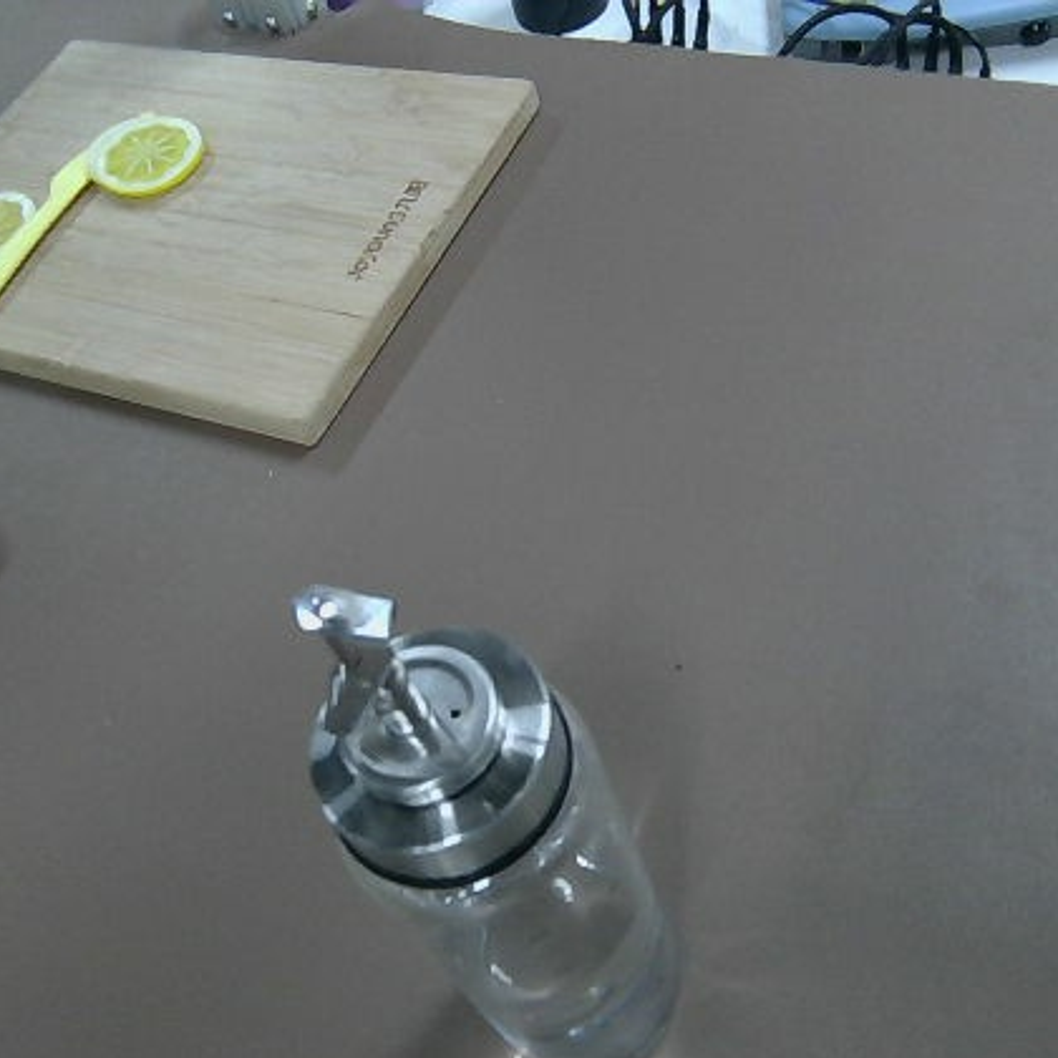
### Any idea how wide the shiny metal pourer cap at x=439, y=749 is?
approximately 5.0 cm

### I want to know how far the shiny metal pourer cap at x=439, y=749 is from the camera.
approximately 22.2 cm

